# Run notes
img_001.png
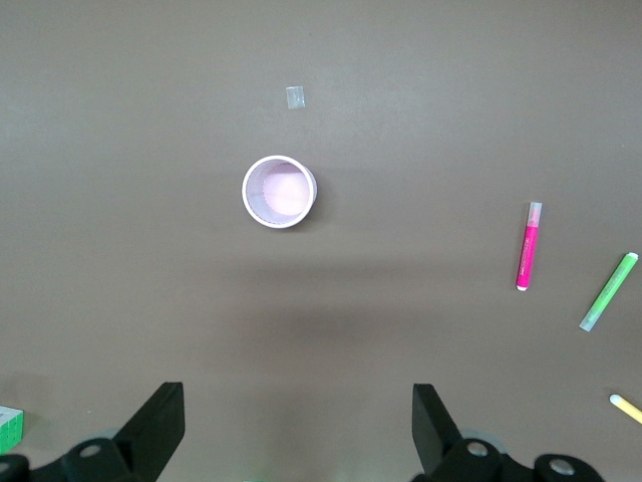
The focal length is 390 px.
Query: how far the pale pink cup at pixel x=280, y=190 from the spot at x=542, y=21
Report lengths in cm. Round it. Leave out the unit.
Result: 42
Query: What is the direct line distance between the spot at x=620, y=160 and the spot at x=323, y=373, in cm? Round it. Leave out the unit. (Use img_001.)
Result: 54
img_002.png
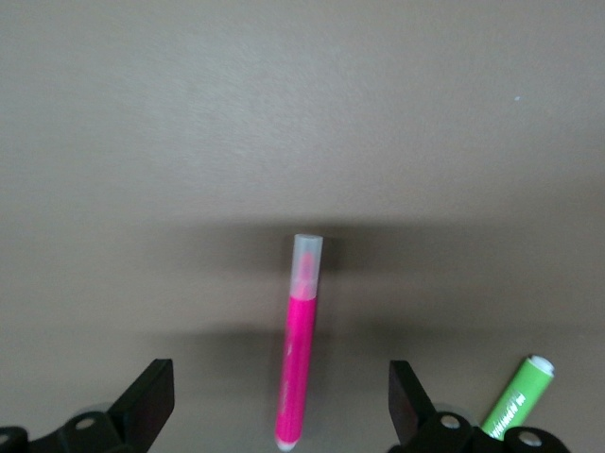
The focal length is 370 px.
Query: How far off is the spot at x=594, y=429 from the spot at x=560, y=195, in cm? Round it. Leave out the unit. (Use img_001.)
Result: 38
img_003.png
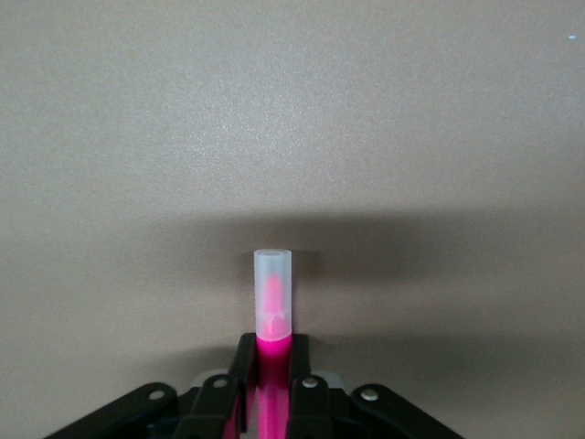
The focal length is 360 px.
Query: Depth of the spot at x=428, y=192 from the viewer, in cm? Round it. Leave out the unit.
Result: 15
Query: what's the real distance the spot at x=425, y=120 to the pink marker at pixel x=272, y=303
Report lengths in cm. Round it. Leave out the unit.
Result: 10
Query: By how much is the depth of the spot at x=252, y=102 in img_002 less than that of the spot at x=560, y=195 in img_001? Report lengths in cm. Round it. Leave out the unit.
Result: 36
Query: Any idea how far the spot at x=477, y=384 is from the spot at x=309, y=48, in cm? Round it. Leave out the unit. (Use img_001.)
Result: 57
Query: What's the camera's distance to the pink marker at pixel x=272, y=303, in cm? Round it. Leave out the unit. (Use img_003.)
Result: 14
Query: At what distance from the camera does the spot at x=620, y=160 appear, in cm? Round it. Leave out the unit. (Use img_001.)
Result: 54
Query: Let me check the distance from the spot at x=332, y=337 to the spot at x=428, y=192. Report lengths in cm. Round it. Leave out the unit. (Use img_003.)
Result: 7
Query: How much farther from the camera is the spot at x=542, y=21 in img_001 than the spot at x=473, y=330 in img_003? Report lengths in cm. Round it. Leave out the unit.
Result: 36
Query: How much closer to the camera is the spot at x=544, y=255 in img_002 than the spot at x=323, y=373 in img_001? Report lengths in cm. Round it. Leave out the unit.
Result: 41
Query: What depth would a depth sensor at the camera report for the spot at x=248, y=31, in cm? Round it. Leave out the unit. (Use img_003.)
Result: 14
